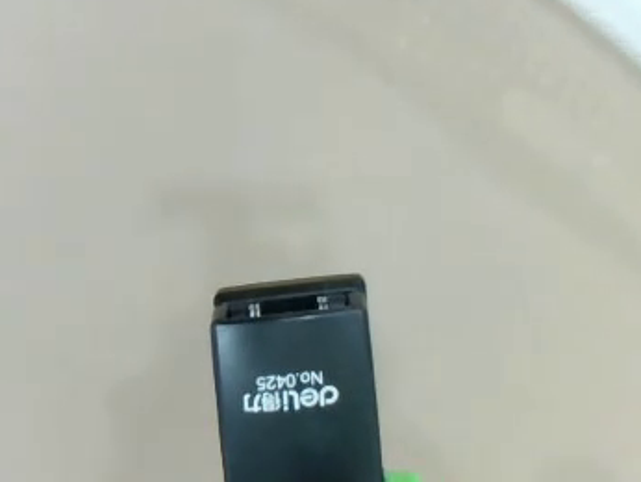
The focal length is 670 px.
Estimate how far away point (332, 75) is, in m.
0.327
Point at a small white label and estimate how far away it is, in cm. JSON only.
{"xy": [297, 390], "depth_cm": 11.7}
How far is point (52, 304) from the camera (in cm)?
35.7
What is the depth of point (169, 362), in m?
0.359
